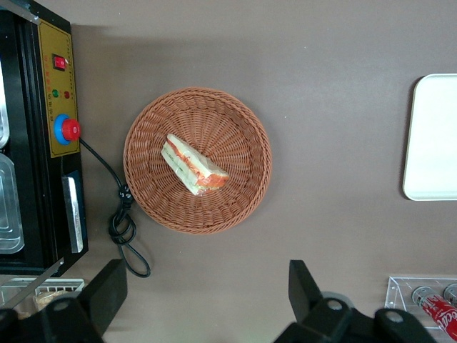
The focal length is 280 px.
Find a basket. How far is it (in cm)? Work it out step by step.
Position in the image: (243, 121)
Endpoints: (123, 160), (271, 160)
Size in the image = 271 - 123 = 148 px
Real size ≈ 29.3 cm
Depth = focal length × real size / size in the image = 280 × 29.3 / 148 = 55.4 cm
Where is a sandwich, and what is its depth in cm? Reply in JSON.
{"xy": [194, 166], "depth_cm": 49.3}
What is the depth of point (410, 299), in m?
0.66
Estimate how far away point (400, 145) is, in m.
0.59
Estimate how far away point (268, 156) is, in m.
0.54
